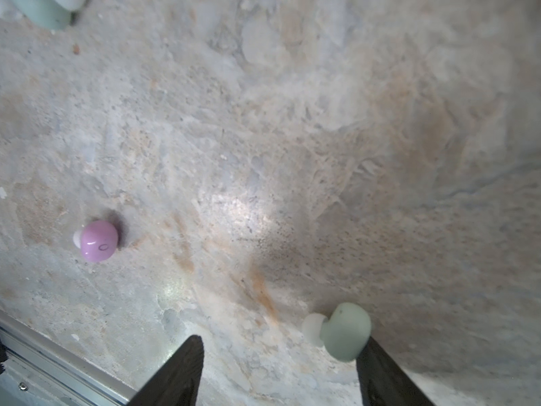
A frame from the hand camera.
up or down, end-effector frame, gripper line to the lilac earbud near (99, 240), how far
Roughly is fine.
up by 3 centimeters
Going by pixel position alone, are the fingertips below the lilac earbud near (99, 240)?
yes
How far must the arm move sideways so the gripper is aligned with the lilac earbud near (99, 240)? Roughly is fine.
left by 9 centimeters
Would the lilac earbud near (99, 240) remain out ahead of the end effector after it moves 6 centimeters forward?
no
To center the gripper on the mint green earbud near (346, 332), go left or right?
right
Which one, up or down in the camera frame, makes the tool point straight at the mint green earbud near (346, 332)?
up
